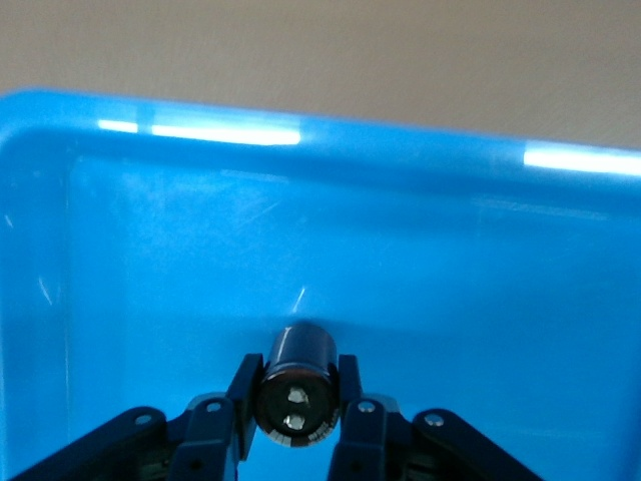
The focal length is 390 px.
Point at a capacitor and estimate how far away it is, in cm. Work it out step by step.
Position in the image: (296, 400)
Opposite edges: (260, 384), (337, 384)
Span in the image = 337 - 260 = 77 px
Physical span ≈ 2.6 cm
Distance from the camera = focal length · physical span / span in the image = 390 · 2.6 / 77 = 13.2 cm
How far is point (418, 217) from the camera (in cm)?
17.3
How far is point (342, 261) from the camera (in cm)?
17.9
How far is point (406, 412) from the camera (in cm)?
19.3
